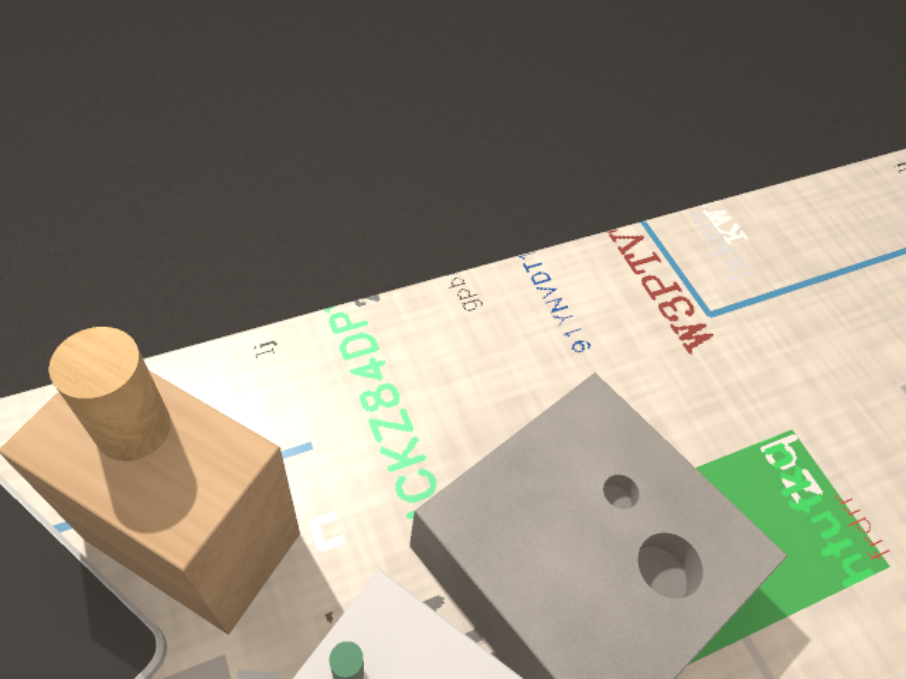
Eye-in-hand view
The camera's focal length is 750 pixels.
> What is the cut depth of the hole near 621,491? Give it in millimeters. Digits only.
10
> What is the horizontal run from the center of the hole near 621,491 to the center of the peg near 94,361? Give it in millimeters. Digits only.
160
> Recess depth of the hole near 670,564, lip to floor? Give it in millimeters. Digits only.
16
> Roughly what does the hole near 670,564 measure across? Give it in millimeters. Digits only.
23
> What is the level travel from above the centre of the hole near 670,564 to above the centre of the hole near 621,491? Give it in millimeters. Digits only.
29
